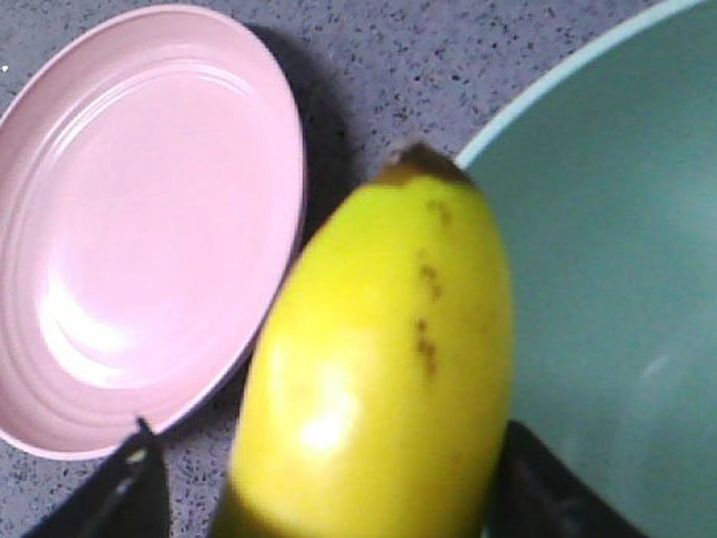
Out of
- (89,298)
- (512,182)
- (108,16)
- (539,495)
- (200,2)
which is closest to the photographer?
(539,495)

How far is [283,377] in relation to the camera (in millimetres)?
96

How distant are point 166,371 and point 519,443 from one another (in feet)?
0.716

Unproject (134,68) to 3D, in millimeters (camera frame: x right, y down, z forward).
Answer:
(-103, -92, 342)

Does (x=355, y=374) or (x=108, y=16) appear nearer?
(x=355, y=374)

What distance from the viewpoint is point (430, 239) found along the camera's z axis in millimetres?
97

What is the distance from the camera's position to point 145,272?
0.320m

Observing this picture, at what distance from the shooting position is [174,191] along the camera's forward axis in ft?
1.068

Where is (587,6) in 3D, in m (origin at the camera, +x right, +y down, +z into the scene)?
(0.079, -0.091, 0.269)

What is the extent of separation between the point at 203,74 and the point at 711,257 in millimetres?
221

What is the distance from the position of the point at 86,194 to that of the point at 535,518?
1.010 ft

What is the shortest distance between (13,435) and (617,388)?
0.230 meters

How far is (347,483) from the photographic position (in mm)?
90

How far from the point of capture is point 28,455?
32.7 centimetres

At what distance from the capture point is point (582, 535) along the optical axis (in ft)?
0.270

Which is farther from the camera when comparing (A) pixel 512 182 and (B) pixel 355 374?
(A) pixel 512 182

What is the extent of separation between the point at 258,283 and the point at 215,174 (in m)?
0.059

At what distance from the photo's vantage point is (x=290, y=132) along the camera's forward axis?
0.287m

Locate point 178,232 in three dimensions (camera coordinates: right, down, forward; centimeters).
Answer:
(-7.7, -1.5, 31.8)

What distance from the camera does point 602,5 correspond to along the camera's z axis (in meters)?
0.267

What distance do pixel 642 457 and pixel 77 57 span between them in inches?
11.36

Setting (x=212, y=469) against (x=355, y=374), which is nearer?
(x=355, y=374)

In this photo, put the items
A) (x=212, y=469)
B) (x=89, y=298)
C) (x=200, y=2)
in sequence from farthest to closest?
(x=200, y=2)
(x=89, y=298)
(x=212, y=469)
